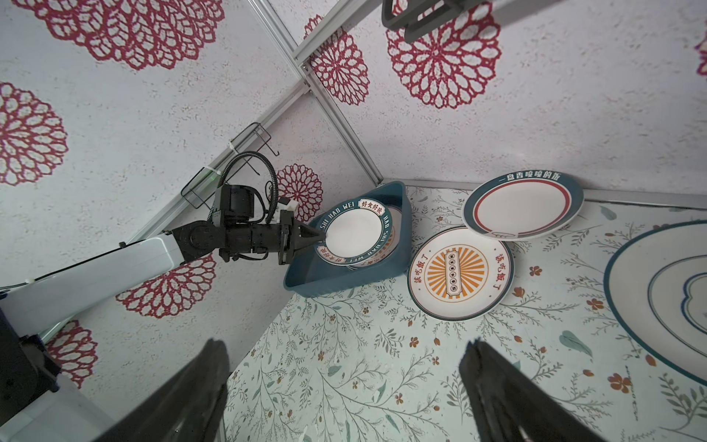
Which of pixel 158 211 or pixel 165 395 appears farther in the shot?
pixel 158 211

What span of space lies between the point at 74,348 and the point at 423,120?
0.90 m

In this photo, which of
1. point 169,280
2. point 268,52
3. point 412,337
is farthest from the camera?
point 268,52

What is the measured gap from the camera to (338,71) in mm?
632

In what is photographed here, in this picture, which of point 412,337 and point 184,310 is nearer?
point 412,337

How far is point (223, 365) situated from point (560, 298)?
0.41 meters

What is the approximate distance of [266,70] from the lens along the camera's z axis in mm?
654

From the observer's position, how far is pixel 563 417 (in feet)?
0.20

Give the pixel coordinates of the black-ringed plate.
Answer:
(669, 298)

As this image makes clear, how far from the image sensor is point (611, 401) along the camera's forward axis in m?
0.25

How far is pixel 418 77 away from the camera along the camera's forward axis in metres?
0.49

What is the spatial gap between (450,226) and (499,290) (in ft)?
0.57

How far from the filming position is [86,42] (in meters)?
0.48

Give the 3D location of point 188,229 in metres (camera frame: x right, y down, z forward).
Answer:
(-0.271, 0.022, 0.411)

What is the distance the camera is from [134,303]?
0.58 m

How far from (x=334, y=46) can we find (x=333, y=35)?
0.086 feet

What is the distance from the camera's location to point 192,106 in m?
0.58

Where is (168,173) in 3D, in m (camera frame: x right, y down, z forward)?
(-0.427, -0.091, 0.575)
